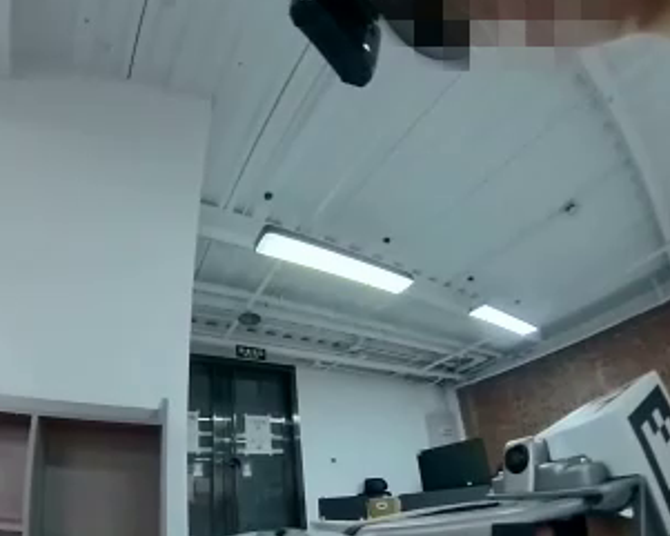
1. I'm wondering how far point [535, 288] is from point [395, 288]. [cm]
212.9 cm
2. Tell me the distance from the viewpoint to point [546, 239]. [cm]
294.8 cm
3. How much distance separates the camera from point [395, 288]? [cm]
246.9 cm
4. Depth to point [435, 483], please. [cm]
218.4 cm
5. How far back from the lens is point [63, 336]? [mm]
650 mm
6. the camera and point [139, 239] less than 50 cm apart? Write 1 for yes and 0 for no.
0
